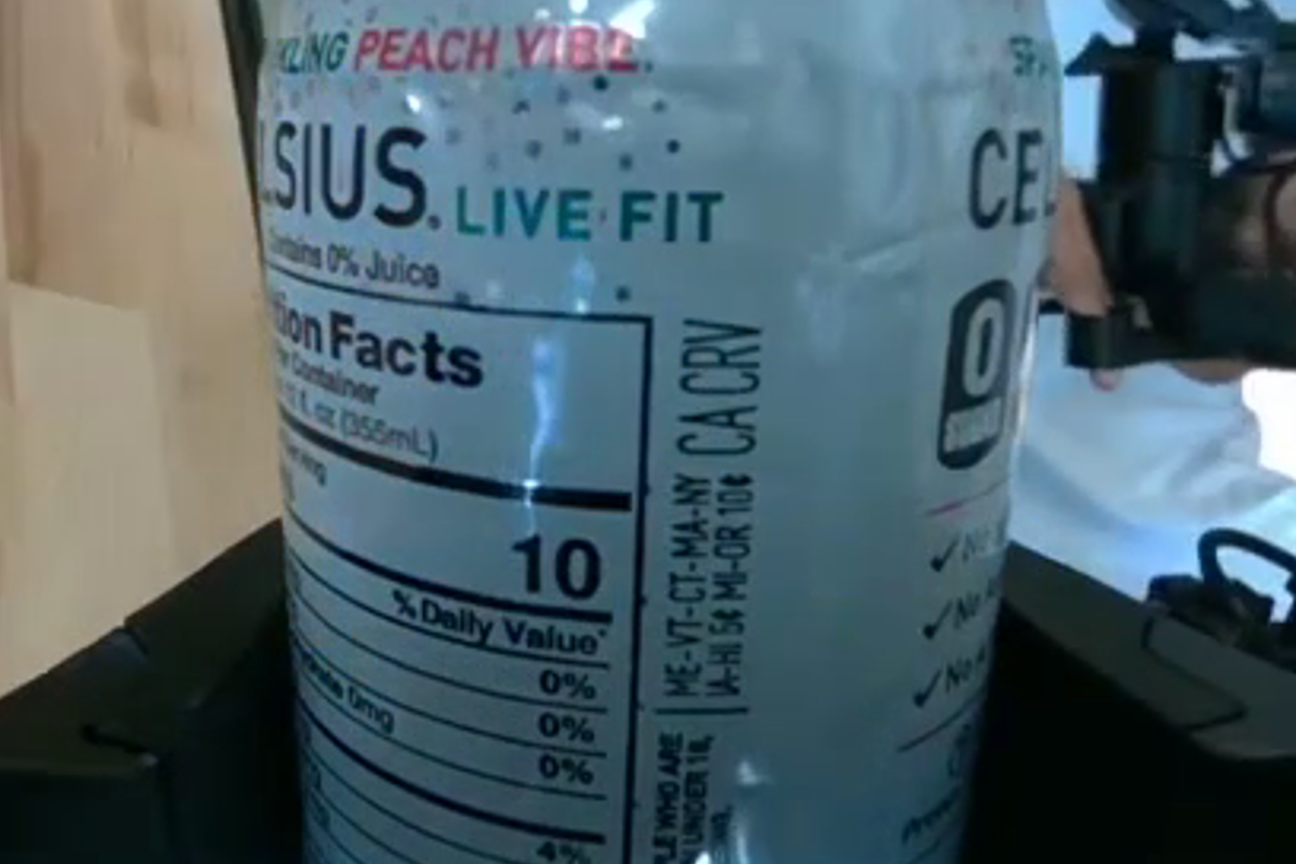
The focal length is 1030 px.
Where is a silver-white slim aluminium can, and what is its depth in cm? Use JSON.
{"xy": [655, 122], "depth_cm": 5.6}
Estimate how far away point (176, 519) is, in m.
0.288
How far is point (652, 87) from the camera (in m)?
0.056
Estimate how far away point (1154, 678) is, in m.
0.066
